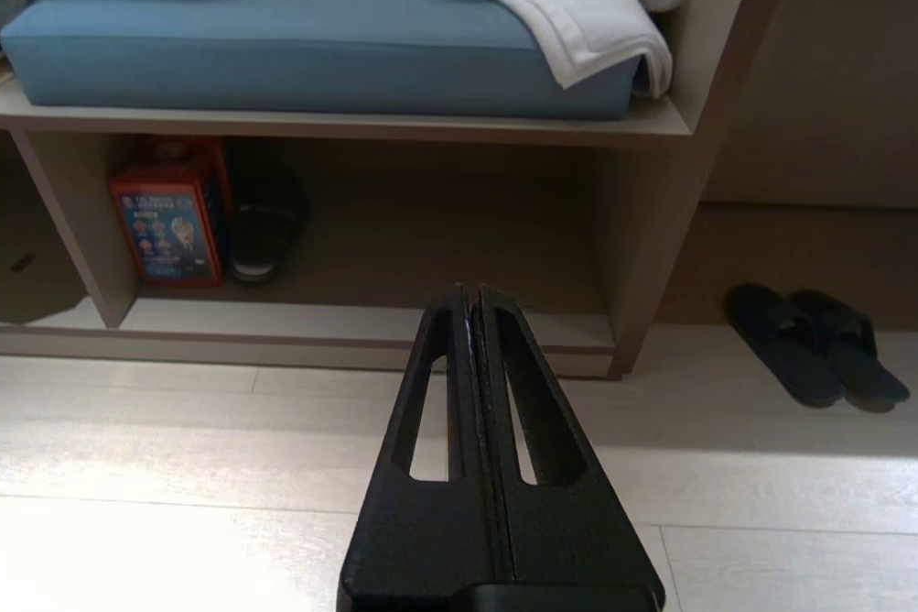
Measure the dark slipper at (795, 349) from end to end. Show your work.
Actual size ≈ 25.5 cm
Opposite edges: (740, 285), (838, 400)
Size in pixels = √((838 − 740)² + (400 − 285)²) = 151 px
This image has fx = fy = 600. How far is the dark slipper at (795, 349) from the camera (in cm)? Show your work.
Depth = focal length × actual size / size in pixels = 600 × 25.5 / 151 = 101.3 cm
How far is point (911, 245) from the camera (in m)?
1.19
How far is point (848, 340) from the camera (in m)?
0.98
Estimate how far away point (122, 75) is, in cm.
66.6
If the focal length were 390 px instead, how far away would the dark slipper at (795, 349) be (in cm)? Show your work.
Depth = focal length × actual size / size in pixels = 390 × 25.5 / 151 = 65.9 cm
